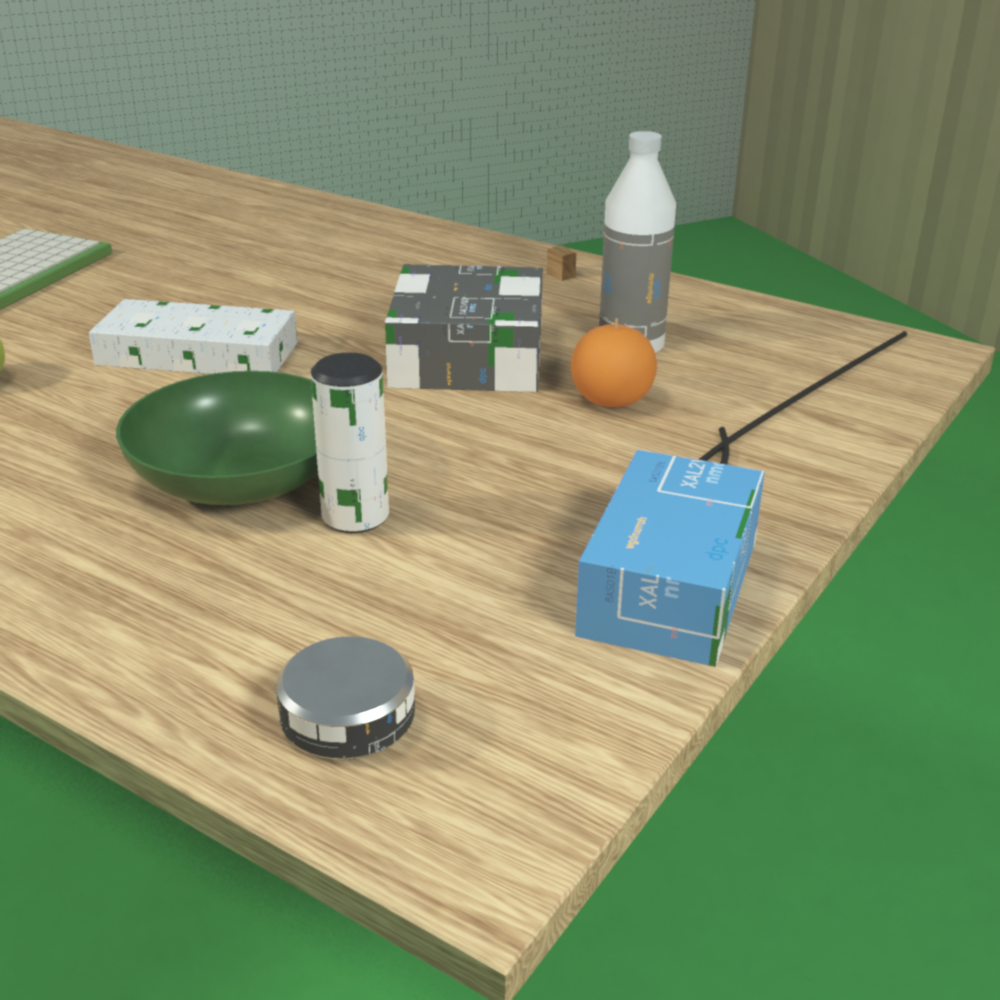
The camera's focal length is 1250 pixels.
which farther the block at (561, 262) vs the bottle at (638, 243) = the block
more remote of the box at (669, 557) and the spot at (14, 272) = the spot at (14, 272)
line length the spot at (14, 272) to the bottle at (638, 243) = 0.7m
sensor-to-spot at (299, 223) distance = 1.6m
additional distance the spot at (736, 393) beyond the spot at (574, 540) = 0.2m
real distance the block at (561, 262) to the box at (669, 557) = 0.7m
